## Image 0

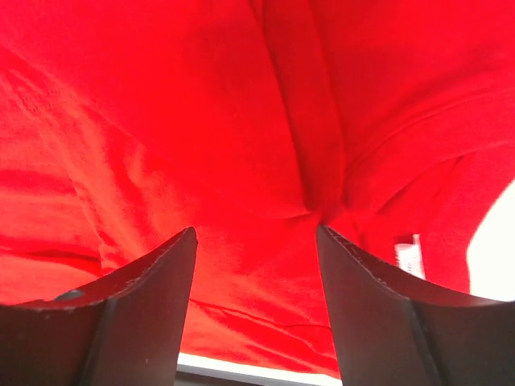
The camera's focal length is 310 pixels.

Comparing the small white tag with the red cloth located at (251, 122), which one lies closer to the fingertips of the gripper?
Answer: the red cloth
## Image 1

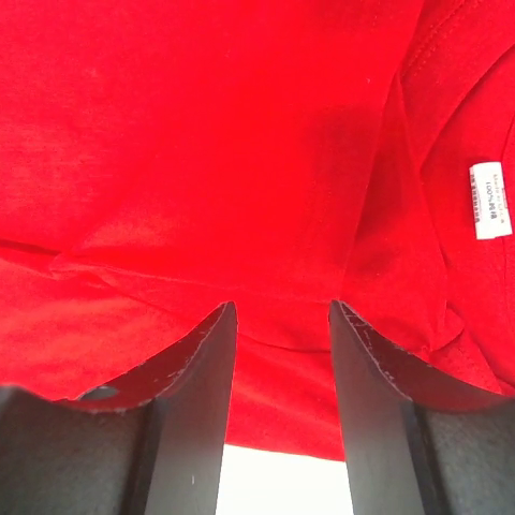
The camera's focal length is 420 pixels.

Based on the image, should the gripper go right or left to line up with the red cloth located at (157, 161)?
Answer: left
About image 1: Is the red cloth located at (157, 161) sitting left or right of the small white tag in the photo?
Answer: left
